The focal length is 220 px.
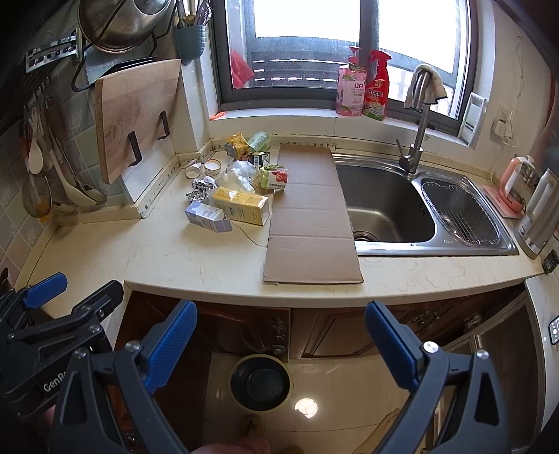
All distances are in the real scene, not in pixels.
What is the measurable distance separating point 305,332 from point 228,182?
422mm

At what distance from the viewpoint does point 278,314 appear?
0.381 m

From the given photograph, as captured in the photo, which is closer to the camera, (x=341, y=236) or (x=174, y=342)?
(x=174, y=342)

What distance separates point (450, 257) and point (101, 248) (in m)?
0.838

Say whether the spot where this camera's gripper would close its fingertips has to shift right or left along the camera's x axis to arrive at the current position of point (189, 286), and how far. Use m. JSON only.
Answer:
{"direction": "left", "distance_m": 0.159}

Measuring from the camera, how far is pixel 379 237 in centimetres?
67.6

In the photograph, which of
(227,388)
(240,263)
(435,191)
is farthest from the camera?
(227,388)

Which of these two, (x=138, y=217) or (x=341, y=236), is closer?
(x=341, y=236)

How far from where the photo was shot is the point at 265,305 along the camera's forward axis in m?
0.352

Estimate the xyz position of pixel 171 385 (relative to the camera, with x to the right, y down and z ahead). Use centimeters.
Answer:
(-35.4, 47.5, 51.0)

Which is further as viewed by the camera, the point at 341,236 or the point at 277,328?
the point at 277,328

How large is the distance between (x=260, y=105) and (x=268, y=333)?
760mm

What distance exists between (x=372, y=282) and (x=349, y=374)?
778mm

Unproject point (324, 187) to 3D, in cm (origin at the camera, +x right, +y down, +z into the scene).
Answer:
(10.7, -12.6, 50.9)

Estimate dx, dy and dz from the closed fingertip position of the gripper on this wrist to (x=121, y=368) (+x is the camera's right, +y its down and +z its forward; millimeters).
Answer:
(-60, 11, -78)

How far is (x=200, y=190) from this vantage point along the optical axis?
1.578 ft

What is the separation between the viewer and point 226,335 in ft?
1.883

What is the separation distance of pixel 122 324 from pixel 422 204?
2.702 ft

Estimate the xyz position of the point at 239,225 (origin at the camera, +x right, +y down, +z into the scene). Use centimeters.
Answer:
(-8.5, -2.8, 43.7)

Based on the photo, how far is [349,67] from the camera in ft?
1.638

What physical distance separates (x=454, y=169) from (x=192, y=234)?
3.254 ft

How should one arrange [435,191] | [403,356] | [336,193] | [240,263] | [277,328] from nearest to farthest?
[403,356] → [240,263] → [277,328] → [336,193] → [435,191]

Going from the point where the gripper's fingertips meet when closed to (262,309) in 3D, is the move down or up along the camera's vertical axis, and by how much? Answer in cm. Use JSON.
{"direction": "down", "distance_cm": 9.0}

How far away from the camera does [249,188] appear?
0.466 m

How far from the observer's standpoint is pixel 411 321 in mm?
459

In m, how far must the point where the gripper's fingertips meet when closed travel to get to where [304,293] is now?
0.213

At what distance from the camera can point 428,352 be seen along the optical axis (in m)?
0.061
